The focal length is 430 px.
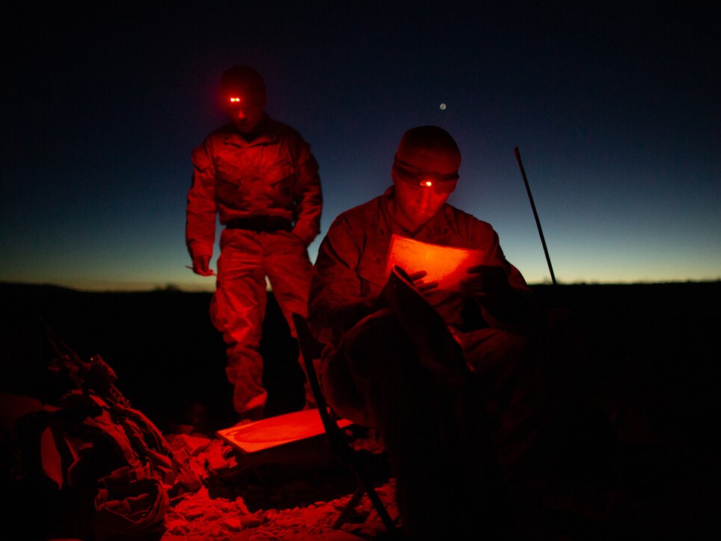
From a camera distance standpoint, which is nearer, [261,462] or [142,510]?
[142,510]

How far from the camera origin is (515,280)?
255 centimetres

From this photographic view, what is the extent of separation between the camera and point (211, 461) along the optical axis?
3.26 metres

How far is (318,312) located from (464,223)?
3.63 ft

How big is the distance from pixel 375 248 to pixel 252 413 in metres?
2.41

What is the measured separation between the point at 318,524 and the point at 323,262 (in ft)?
4.92

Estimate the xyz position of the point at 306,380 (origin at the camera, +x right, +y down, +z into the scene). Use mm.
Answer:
(-656, 1335, 5257)

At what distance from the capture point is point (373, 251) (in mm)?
2591

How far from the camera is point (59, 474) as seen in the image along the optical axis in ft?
7.33

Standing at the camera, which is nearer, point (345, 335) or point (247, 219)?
point (345, 335)

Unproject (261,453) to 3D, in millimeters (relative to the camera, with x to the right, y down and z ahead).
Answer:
(-690, 1273, 3029)

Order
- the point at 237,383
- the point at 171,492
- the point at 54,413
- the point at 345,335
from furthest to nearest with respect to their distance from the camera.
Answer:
1. the point at 237,383
2. the point at 171,492
3. the point at 54,413
4. the point at 345,335

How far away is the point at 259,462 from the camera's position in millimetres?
3058

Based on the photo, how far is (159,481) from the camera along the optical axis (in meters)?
2.53

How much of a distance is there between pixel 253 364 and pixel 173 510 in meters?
1.60

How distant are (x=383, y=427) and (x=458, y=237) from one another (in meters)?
1.39

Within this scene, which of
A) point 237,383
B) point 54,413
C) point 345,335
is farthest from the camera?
point 237,383

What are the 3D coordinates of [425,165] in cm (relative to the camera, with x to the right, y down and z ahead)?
(36, -58, 237)

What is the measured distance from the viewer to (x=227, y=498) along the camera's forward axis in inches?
117

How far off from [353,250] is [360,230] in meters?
0.14

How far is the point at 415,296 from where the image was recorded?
1592 millimetres

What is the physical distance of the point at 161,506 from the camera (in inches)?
95.5
